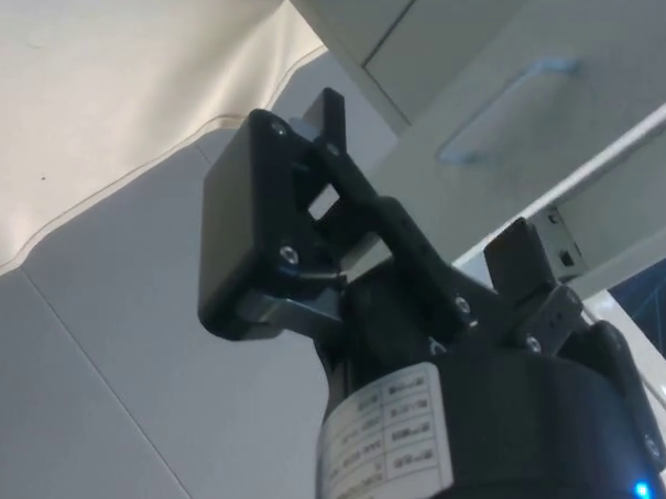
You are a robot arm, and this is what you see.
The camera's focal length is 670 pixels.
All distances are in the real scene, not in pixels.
Measure how far the spot at pixel (655, 299) and the spot at pixel (102, 158) are from each other.
Answer: 7.1 feet
What's the z-distance of the spot at pixel (174, 483) from the camera?
Answer: 3.9 feet
So how far away from us is the spot at pixel (290, 439) in this picture?
Answer: 4.1 feet
Please determine how far apart the spot at pixel (174, 483) and the spot at pixel (645, 294) are.
Answer: 5.8 feet
